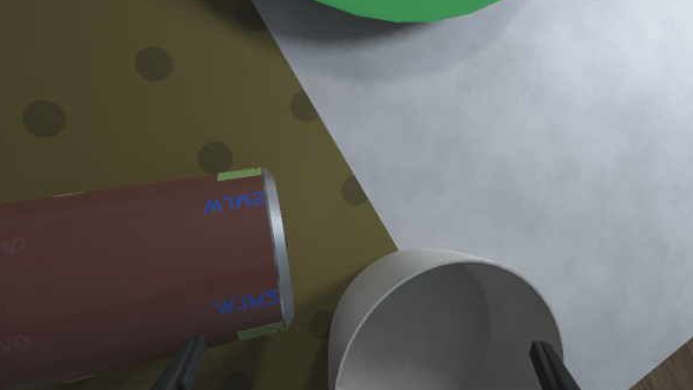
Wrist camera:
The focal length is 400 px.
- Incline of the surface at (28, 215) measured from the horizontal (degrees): 60
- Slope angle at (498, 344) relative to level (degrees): 78
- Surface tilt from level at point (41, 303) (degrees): 5
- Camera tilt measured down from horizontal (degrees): 76
